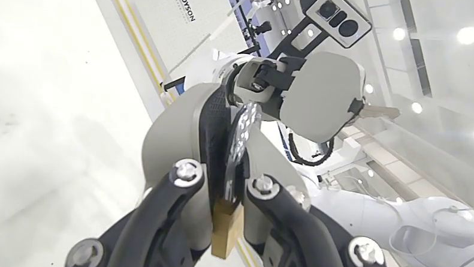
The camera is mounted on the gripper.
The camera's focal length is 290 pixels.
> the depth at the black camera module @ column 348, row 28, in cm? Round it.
27
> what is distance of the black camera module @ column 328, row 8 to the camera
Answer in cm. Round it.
26
